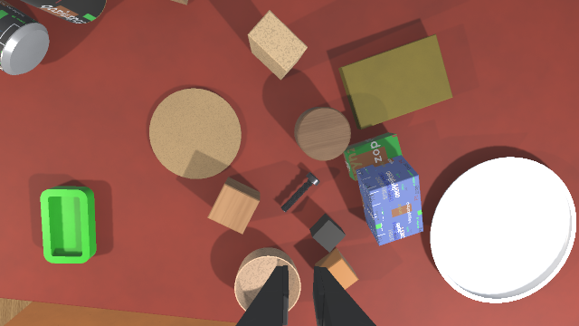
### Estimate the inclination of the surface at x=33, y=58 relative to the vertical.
About 0°

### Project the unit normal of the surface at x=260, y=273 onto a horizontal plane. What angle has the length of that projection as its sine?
About 0°

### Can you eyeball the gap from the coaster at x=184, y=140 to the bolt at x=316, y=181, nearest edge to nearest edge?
About 0.069 m

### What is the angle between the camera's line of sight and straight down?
About 9°

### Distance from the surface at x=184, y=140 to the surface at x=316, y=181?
About 0.140 m

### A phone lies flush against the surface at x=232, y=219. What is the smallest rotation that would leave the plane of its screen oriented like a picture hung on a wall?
About 90°

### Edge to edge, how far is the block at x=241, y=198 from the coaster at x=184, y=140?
About 0.009 m

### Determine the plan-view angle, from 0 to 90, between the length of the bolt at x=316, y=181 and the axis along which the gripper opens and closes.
About 48°

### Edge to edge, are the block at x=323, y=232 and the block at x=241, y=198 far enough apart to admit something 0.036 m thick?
Yes

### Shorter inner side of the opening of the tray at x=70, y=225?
About 0.030 m

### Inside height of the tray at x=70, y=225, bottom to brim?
About 0.008 m

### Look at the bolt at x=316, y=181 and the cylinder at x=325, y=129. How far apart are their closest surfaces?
About 0.017 m

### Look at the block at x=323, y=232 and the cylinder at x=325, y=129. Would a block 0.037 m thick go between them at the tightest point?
Yes

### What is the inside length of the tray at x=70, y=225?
About 0.061 m

